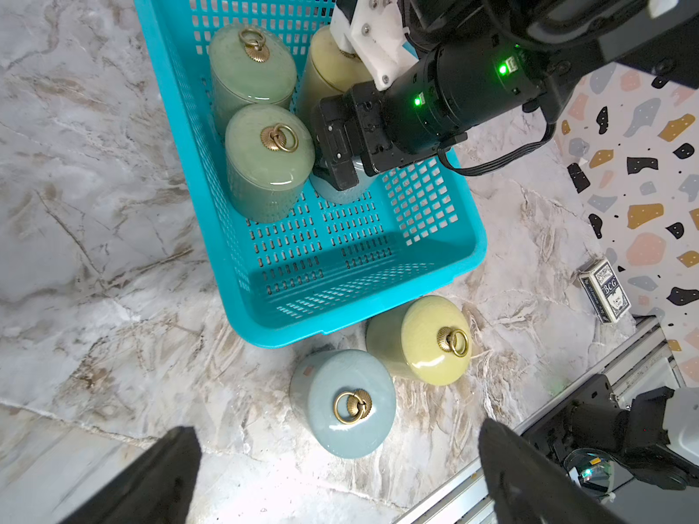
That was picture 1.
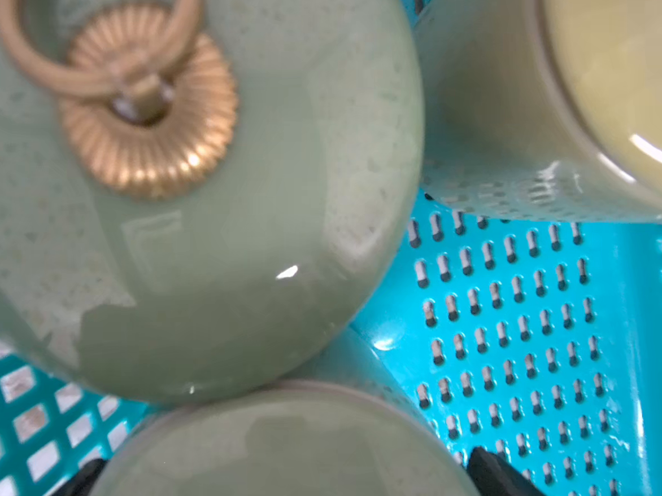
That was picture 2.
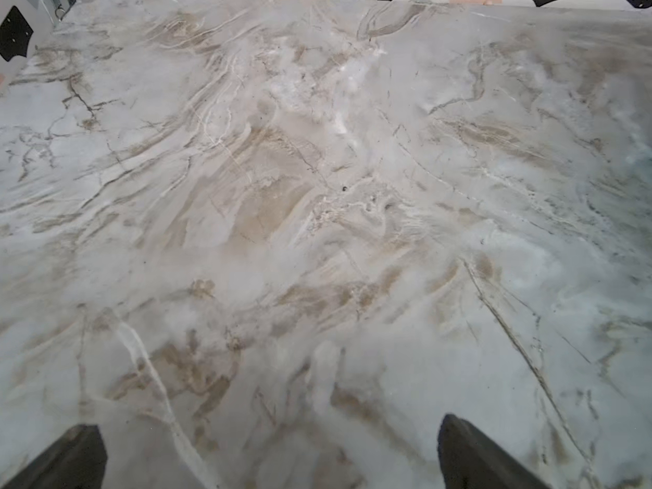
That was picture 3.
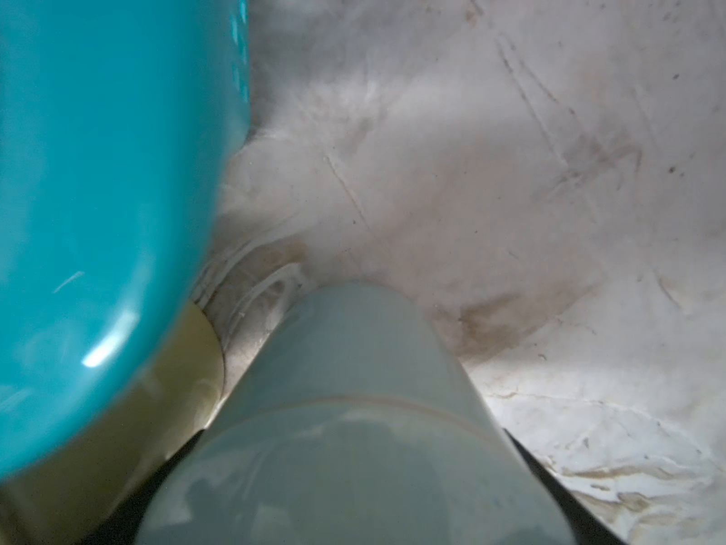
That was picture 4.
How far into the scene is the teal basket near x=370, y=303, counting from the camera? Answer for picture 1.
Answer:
9.7 inches.
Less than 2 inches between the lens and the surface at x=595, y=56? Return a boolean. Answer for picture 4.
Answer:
False
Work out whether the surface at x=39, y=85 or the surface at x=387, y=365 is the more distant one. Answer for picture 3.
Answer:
The surface at x=39, y=85.
